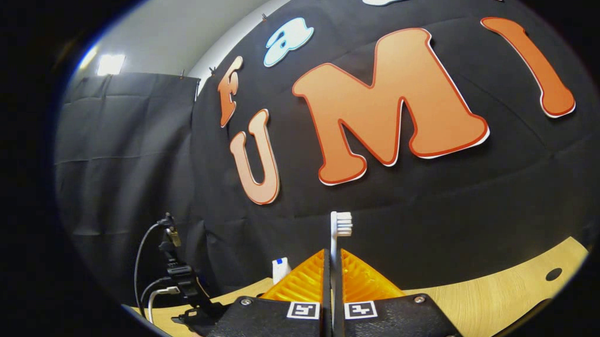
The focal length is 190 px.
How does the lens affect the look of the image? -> The wide fisheye lens bends the scene and leaves dark, rounded corners.
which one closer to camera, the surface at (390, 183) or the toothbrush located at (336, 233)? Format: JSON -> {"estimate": "toothbrush located at (336, 233)"}
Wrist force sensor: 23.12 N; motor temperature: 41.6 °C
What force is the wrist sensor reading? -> 23.12 N
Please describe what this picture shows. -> A gripper with orange-yellow fingers holds a toothbrush over a table, in front of a black backdrop decorated with large letters.
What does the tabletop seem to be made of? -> Wood, or a wood-look material
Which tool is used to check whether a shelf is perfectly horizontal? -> A spirit level
